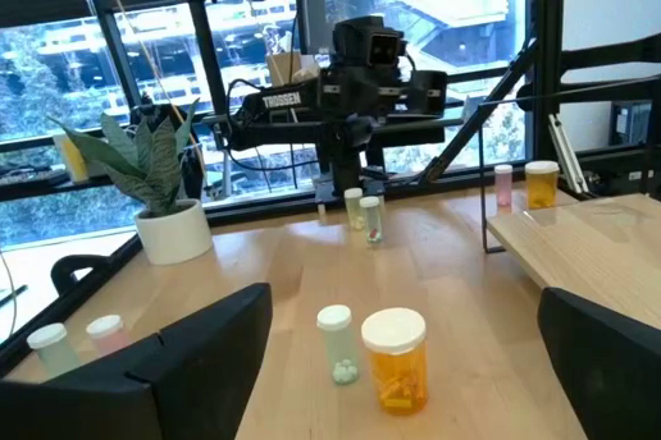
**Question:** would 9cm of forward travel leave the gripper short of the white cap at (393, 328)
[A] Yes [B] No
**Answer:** [A] Yes

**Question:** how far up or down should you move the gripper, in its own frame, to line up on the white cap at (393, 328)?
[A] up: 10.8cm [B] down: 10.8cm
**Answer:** [B] down: 10.8cm

